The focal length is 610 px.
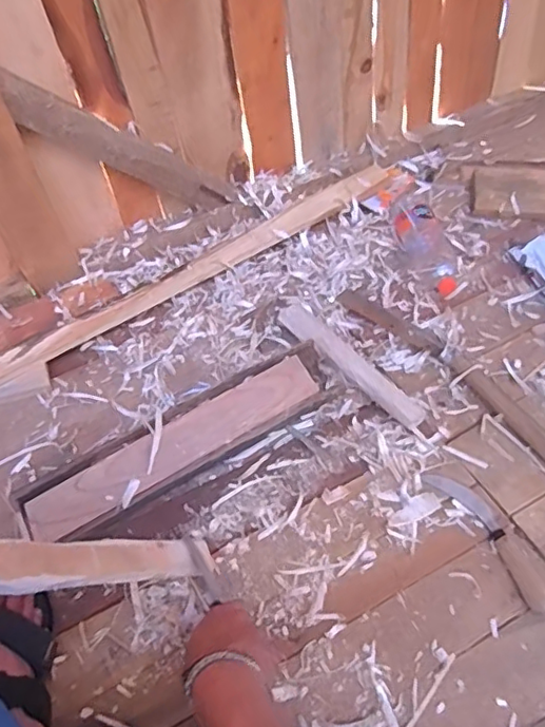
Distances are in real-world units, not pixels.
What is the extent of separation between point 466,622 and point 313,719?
19.4cm

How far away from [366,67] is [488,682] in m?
0.96

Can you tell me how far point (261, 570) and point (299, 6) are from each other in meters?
0.82

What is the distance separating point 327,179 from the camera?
43.85 inches

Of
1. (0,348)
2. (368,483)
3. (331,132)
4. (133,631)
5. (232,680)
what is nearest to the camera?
(232,680)

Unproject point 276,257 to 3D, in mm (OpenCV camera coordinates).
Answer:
(6, -173, 1015)

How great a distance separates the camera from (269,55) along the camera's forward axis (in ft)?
3.19

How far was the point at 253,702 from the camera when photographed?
43.9cm

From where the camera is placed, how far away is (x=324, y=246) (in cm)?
103.2

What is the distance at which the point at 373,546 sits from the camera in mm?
707

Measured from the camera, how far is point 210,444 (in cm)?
75.1

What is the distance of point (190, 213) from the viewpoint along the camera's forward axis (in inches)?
41.53

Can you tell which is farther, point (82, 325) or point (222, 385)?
point (82, 325)

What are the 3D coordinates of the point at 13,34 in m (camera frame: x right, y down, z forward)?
(-0.317, -0.400, 0.756)

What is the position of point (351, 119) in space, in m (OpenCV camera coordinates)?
(0.143, -0.439, 1.119)

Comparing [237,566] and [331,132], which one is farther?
[331,132]

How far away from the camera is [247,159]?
3.525ft

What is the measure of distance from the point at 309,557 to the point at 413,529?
0.424 feet

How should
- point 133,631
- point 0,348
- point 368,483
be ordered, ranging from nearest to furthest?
1. point 133,631
2. point 368,483
3. point 0,348

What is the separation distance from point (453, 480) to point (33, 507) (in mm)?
511

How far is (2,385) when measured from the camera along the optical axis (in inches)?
32.97

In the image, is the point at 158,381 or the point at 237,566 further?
the point at 158,381

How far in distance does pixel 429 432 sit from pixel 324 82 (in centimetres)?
63.0
